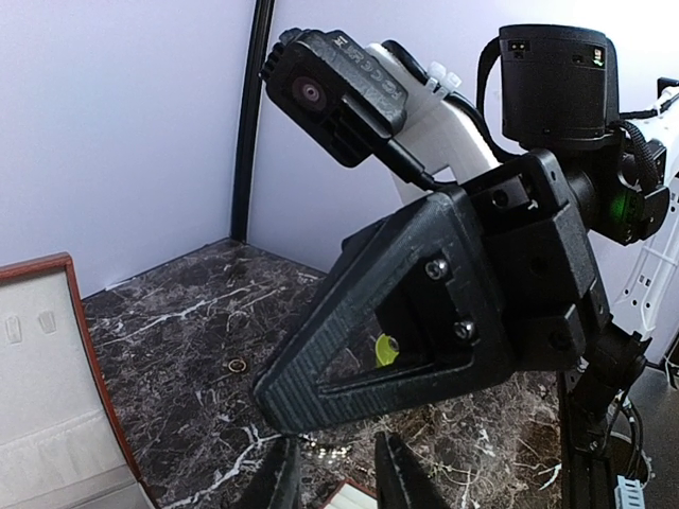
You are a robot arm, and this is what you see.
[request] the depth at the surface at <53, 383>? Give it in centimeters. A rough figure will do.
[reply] ~18 cm
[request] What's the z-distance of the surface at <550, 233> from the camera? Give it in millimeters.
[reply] ~94 mm
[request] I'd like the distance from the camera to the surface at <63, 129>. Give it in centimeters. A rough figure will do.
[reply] ~40 cm
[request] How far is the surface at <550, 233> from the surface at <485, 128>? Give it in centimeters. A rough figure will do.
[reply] ~5 cm
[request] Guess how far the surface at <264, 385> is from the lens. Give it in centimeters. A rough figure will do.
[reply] ~9 cm
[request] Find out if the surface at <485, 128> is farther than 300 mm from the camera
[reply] no
